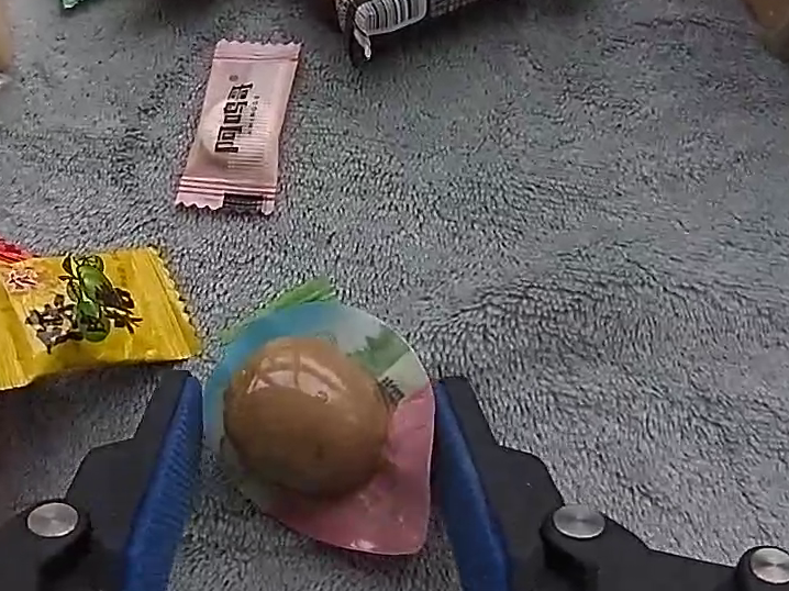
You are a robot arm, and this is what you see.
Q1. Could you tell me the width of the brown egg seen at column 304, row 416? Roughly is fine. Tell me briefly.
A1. Around 28 mm across.

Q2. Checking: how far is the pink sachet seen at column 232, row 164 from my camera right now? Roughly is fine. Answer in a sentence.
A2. I'd say 150 mm.

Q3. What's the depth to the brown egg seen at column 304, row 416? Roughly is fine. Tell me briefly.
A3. Looks like 104 mm.

